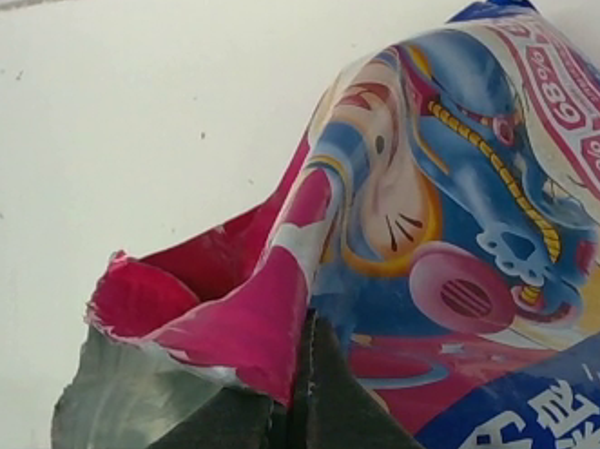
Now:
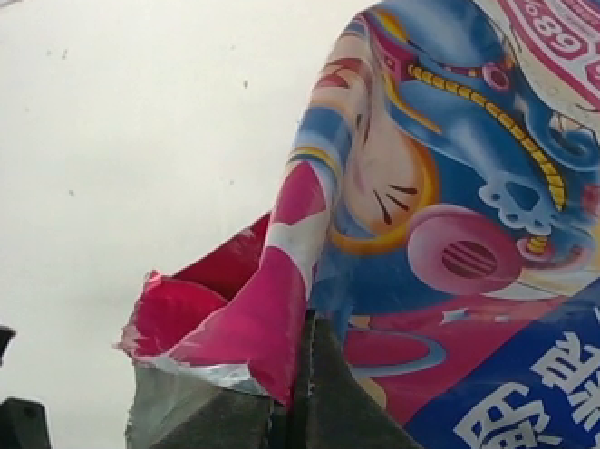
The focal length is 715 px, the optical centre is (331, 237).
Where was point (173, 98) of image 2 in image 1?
[125, 137]
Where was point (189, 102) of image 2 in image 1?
[142, 144]
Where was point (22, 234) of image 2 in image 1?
out of view
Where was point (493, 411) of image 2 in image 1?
moved
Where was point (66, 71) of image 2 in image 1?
[17, 92]
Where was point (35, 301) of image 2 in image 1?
out of view
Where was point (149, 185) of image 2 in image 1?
[86, 220]
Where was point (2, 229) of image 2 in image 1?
out of view
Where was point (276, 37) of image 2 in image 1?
[241, 95]
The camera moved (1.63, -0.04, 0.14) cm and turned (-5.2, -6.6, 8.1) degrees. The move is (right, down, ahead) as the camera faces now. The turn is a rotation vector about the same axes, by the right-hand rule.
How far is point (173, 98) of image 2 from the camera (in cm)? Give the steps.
Same point in image 1: (125, 137)
Lens distortion: small
Without the rotation = (125, 137) rotated by (5.2, 6.6, -8.1) degrees = (193, 98)
Shift in x = 193 − 173 = 20 px
Pixels from centre = 193 − 331 = -138 px
Depth = (focal length × move right − pixels from centre × move ahead) / shift = (715 × 1.63 − (-138) × 0.14) / 20 = (1165.45 − (-19.32)) / 20 = 1184.77 / 20 = 59.2 cm
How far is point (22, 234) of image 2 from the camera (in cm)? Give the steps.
Same point in image 1: out of view, so can't triangulate
Estimated depth ≈ 72.7 cm
